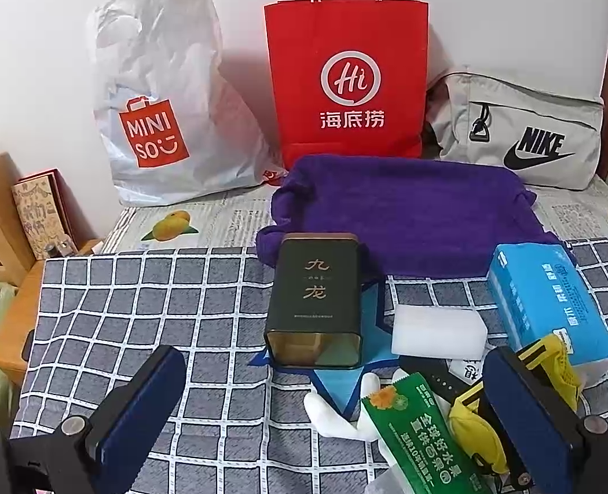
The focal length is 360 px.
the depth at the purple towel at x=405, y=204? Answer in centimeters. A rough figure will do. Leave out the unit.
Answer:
48
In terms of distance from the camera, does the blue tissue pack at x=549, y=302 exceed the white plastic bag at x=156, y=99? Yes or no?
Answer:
No
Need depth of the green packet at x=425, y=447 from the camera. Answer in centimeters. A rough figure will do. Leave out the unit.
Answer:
22
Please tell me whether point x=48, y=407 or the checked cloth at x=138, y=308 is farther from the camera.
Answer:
checked cloth at x=138, y=308
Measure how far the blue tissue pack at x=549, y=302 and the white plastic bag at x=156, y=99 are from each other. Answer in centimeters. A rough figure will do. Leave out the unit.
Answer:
49
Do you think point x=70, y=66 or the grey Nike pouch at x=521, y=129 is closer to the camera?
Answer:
grey Nike pouch at x=521, y=129
